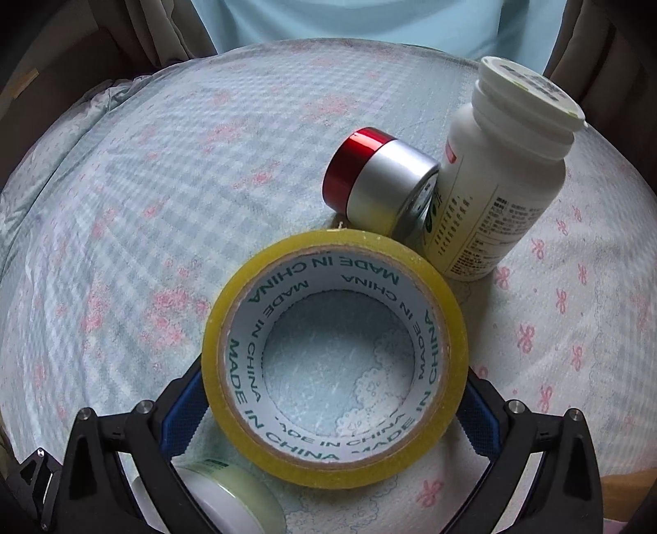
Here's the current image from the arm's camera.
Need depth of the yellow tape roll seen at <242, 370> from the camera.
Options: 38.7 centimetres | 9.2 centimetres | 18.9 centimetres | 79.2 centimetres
9.2 centimetres
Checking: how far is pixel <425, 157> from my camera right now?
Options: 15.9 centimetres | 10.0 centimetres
10.0 centimetres
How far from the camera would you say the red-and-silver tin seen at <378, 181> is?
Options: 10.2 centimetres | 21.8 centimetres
10.2 centimetres
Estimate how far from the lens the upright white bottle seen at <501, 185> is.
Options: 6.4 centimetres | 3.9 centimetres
6.4 centimetres
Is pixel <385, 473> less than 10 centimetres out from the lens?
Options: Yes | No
Yes
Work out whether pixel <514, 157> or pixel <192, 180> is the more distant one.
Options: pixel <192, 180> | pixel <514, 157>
pixel <192, 180>
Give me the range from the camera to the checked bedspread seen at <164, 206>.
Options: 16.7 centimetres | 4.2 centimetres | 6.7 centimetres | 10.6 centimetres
16.7 centimetres
